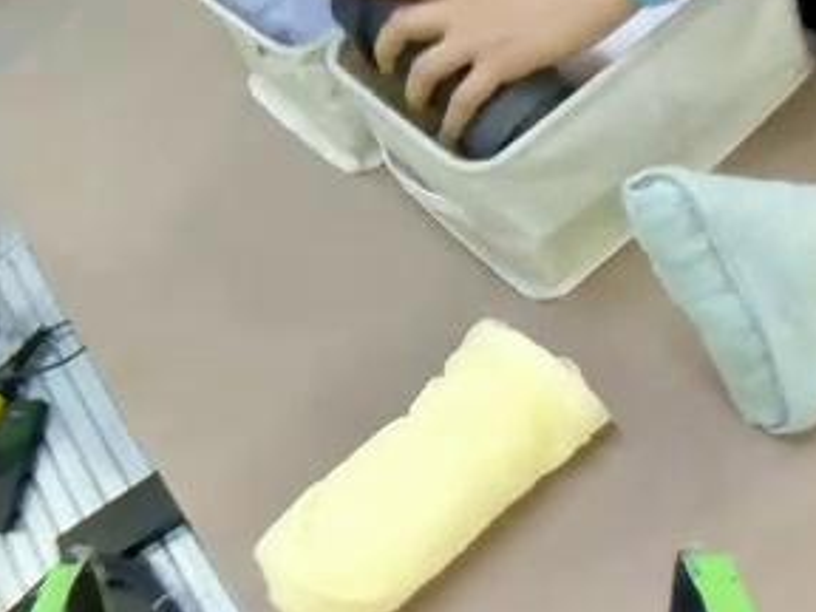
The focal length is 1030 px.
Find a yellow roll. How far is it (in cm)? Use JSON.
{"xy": [429, 477], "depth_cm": 58.3}
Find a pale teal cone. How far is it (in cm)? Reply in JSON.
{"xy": [783, 287], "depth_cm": 50.0}
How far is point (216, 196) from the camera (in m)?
0.91
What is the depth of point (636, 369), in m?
0.64
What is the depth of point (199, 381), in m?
0.79
